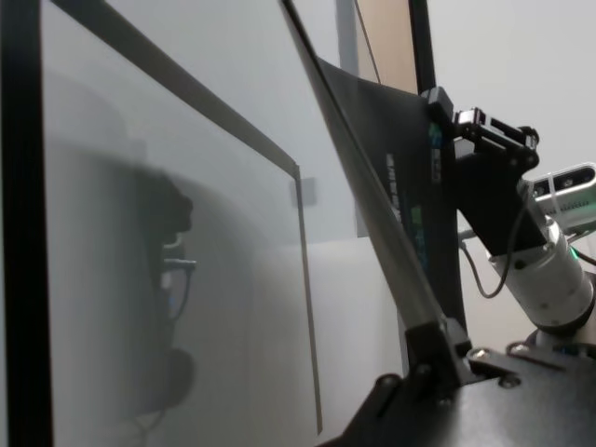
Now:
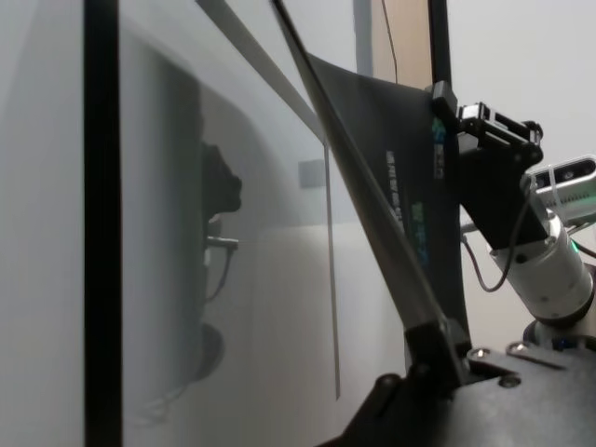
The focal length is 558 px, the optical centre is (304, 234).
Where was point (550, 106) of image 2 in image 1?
[532, 119]
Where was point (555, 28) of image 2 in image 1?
[534, 42]
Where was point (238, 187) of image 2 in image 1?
[189, 208]
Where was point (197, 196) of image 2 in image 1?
[141, 220]
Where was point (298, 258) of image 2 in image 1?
[266, 279]
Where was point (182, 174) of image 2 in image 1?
[122, 198]
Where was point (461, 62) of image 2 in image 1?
[443, 78]
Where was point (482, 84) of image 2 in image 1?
[464, 99]
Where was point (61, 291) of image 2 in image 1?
out of view
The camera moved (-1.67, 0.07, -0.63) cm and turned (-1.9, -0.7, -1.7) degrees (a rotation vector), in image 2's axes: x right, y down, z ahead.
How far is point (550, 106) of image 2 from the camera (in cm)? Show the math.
Match in image 1: (532, 119)
Lens distortion: small
Without the rotation = (532, 119) rotated by (1.9, 0.7, 1.7) degrees = (545, 106)
Parallax in x = 545 - 550 = -5 px, too small to triangulate
Estimated depth ≈ 166.4 cm
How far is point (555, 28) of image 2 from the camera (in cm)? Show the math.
Match in image 1: (534, 42)
Lens distortion: small
Without the rotation = (534, 42) rotated by (1.9, 0.7, 1.7) degrees = (551, 27)
Parallax in x = 551 - 555 = -4 px, too small to triangulate
Estimated depth ≈ 168.5 cm
